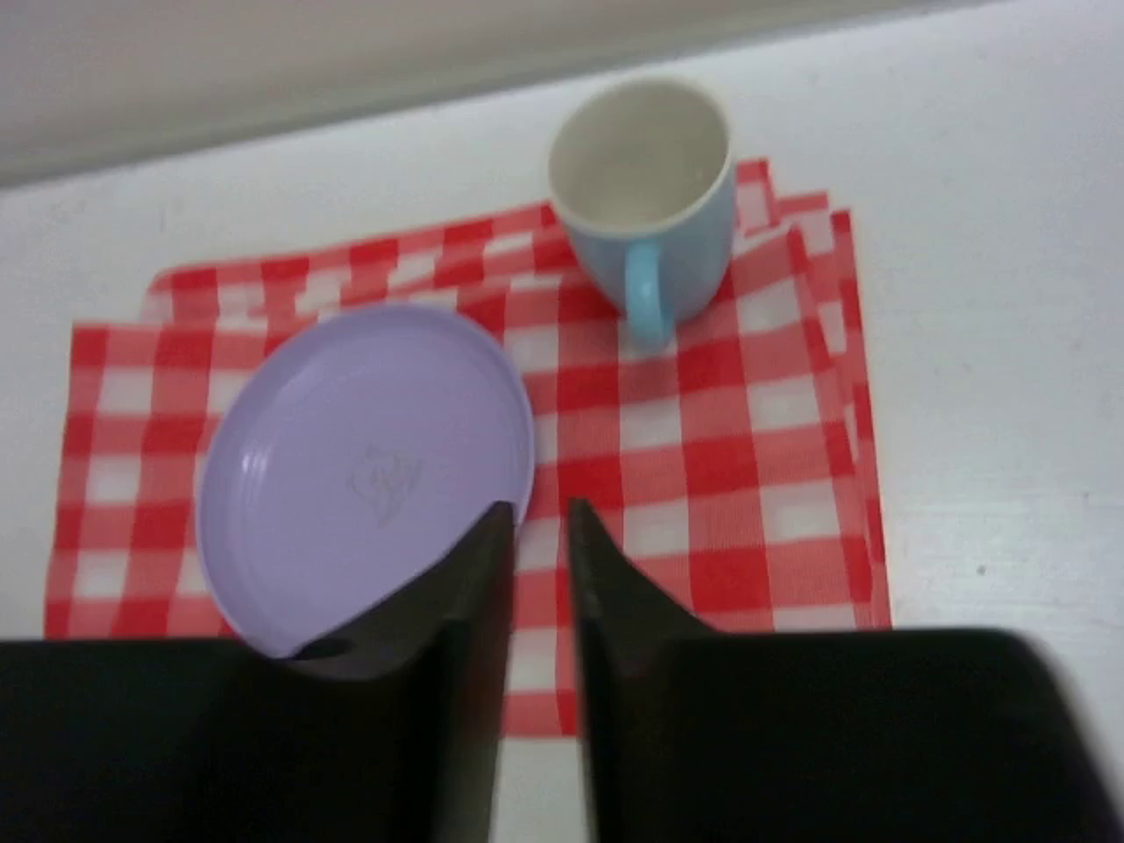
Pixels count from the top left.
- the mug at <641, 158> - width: 72 mm
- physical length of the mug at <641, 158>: 110 mm
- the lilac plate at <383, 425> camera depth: 391 mm
